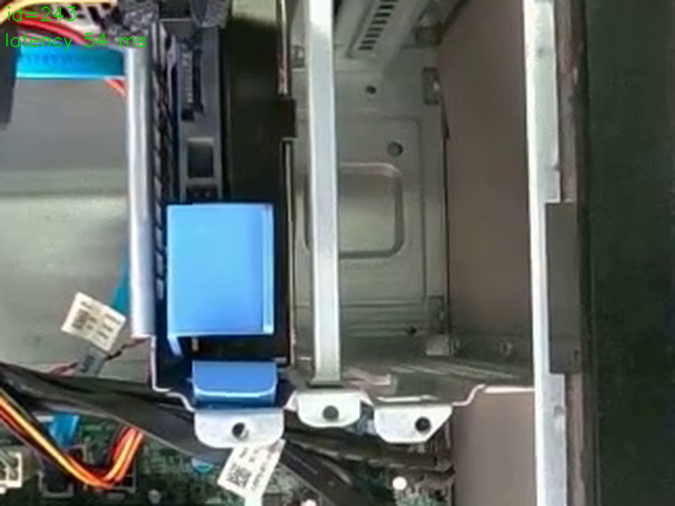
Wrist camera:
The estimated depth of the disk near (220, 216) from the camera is 163 millimetres.
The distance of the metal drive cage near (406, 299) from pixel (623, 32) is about 176 millimetres.
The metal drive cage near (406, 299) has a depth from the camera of 323 millimetres.
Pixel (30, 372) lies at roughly 241 millimetres from the camera.
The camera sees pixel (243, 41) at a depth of 172 millimetres.
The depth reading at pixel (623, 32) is 158 millimetres.
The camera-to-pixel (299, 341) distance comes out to 170 millimetres.
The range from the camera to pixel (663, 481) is 152 millimetres.
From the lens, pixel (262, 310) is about 162 millimetres away.
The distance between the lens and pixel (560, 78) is 162 millimetres.
